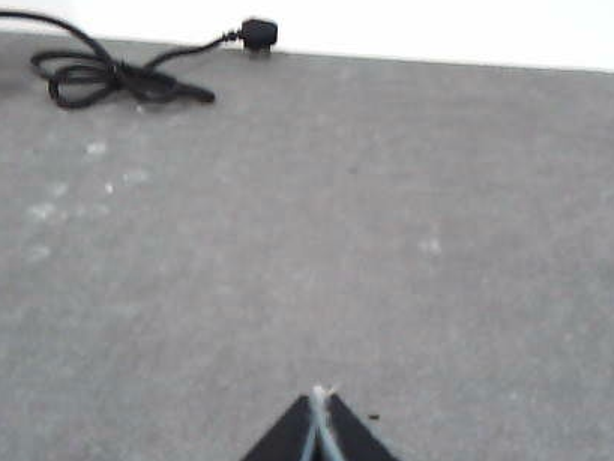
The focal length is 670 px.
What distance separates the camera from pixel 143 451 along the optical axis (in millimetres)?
260

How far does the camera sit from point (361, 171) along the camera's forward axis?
490mm

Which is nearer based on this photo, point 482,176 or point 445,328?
point 445,328

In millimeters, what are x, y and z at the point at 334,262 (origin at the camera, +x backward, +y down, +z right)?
(-385, 18, 15)

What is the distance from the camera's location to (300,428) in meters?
0.11

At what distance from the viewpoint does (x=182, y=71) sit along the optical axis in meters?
0.66

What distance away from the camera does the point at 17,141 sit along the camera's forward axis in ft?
1.62

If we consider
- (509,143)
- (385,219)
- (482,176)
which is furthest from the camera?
(509,143)

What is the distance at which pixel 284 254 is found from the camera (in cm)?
38.8

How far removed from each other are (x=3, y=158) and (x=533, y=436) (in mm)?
382

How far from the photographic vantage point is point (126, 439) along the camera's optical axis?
10.41 inches

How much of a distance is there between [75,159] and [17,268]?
136 mm

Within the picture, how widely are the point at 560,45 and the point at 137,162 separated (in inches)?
18.63

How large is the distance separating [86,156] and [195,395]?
25.4cm

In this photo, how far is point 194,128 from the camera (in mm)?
539

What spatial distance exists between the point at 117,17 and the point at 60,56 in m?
0.17

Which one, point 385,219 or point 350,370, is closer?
point 350,370

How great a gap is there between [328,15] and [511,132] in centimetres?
24.6

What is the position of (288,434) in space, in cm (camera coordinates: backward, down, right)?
(-10.5, 3.2, -0.3)

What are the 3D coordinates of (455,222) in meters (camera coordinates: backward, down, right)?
(-0.433, -0.005, 0.095)

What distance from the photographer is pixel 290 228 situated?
1.360ft

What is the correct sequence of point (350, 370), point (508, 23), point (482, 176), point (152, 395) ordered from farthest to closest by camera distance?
point (508, 23), point (482, 176), point (350, 370), point (152, 395)
